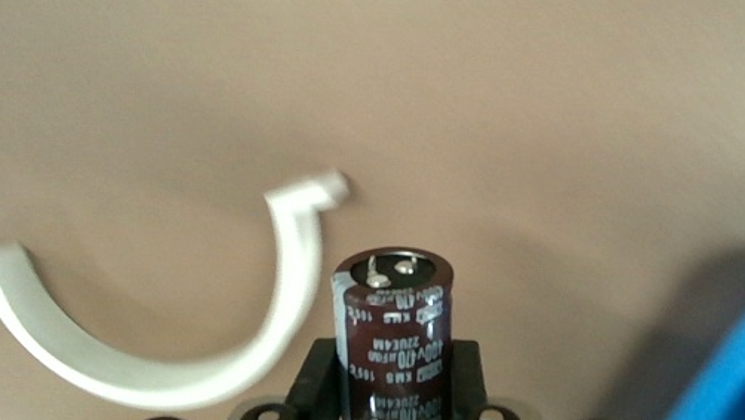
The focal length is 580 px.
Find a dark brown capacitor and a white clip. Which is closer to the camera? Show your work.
Dark brown capacitor: at (393, 349), depth: about 13.9 cm
White clip: at (164, 380), depth: about 28.9 cm
Compare the depths: 13.9 < 28.9
Answer: dark brown capacitor
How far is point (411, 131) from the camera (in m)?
0.254
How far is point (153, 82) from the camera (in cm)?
26.0
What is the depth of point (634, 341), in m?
0.268
